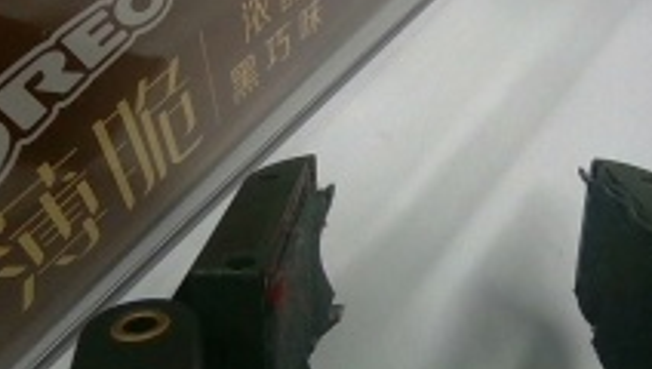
[request] Which has the lower depth value, the Oreo box near (16, 112) or point (152, 210)?
[reply] Oreo box near (16, 112)
[request] Quick one: point (272, 87) nearer the lens than point (158, 19)? Reply YES or NO.
[reply] NO
[request] For my depth test, please say which of point (324, 333) and point (259, 253) is the farther object.
[reply] point (324, 333)
[request] What's the z-distance of point (167, 336) from the camera? Report lengths in centimetres. Leave out the unit.
[reply] 6.5
[request] Estimate how far from the lens point (201, 72) is. Report lengths in centimetres. Leave out the unit.
[reply] 10.2
